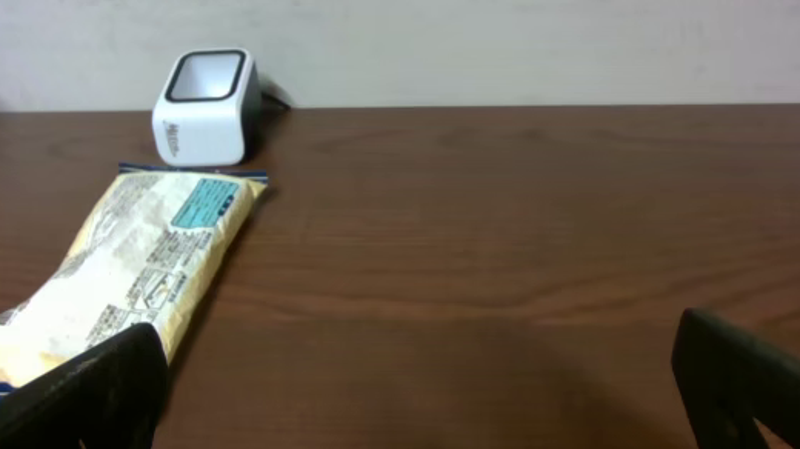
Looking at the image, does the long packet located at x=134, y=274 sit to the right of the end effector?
Nope.
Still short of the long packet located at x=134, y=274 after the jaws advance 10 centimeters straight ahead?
Yep.
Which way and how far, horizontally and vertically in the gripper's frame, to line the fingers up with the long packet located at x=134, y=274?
17.9 centimeters to the left and 11.7 centimeters down.
